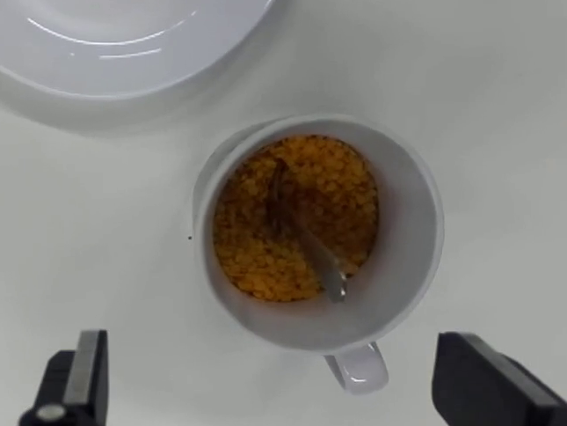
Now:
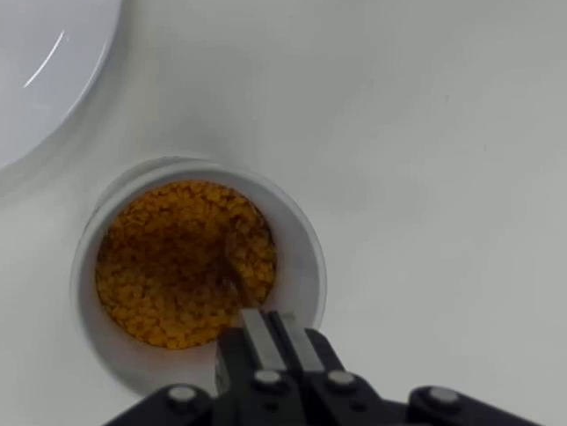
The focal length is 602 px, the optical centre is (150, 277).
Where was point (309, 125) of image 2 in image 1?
[440, 112]
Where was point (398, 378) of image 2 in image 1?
hidden
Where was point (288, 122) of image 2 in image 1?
[420, 106]
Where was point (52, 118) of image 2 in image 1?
[202, 58]
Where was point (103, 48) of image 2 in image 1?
[264, 1]
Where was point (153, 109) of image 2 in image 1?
[295, 69]
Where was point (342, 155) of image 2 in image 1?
[465, 147]
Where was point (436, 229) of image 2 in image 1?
[540, 237]
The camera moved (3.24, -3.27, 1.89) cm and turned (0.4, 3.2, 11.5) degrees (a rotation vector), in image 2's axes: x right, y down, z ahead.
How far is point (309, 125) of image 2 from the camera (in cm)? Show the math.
Match in image 1: (440, 112)
Lens distortion: small
Without the rotation = (440, 112) rotated by (-0.4, -3.2, -11.5) degrees = (362, 70)
Parallax in y = 70 − 125 = -55 px
Pixels from centre = 70 − 277 = -207 px
Depth = (focal length × move down − pixels from centre × move ahead) ÷ parallax = (602 × (-3.27) − (-207) × 1.89) ÷ (-55) = (-1968.54 − (-391.23)) ÷ (-55) = -1577.31 ÷ (-55) = 28.7 cm
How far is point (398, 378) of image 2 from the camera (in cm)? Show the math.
Match in image 1: hidden, so can't triangulate
Depth by eye ≈ 32.6 cm
